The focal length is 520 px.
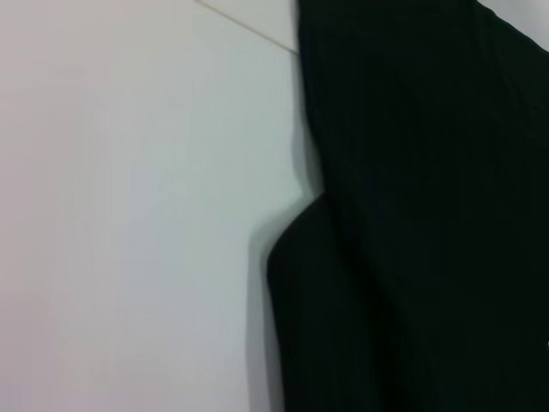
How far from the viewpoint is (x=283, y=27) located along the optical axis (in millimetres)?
344

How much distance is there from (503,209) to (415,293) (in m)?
0.148

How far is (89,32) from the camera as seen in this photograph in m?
0.244

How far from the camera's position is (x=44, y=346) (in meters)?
0.162

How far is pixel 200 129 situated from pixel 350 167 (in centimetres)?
9.1

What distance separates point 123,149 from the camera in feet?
0.720

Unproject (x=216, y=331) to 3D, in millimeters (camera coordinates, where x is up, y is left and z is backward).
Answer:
(-47, 20, -198)

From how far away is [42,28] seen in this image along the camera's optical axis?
230 millimetres

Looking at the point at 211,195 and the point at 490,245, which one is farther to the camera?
the point at 490,245

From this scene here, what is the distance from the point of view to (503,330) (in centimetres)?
29.4

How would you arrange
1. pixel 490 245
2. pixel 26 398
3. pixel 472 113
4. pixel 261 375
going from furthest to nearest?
pixel 472 113
pixel 490 245
pixel 261 375
pixel 26 398

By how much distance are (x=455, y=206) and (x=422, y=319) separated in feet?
0.363

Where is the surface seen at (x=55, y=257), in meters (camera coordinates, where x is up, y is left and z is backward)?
(-0.017, 0.072, -0.179)

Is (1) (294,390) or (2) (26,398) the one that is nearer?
(2) (26,398)

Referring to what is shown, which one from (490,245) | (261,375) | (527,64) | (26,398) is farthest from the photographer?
(527,64)

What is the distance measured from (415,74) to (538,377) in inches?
9.14

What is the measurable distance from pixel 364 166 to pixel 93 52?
0.524 ft

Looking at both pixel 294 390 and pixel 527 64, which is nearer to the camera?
pixel 294 390

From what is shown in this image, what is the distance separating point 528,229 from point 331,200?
0.185 meters

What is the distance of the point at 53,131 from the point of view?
20.5 centimetres

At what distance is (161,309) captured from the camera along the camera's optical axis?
0.625 feet

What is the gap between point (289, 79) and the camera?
31.6 cm

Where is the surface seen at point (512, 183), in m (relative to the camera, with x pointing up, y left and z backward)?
(0.019, -0.186, -0.402)
